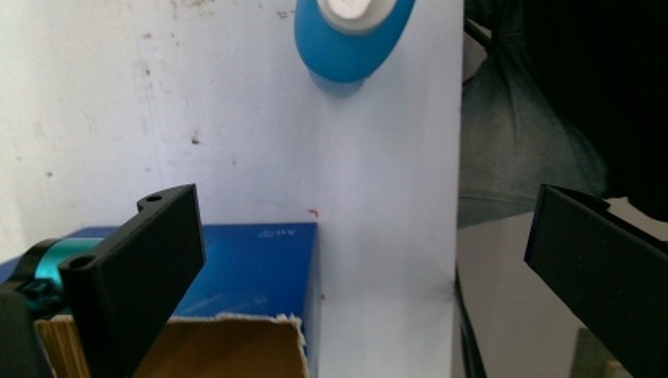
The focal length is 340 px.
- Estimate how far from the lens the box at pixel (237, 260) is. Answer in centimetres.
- Approx. 26.9 centimetres
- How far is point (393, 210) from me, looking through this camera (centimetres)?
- Approx. 35.4 centimetres
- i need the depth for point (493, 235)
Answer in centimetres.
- Approx. 105.9 centimetres
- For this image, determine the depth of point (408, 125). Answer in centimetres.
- Approx. 33.4 centimetres
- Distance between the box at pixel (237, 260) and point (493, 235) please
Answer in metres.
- Approx. 0.979 metres
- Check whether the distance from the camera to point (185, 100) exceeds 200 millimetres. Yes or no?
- Yes
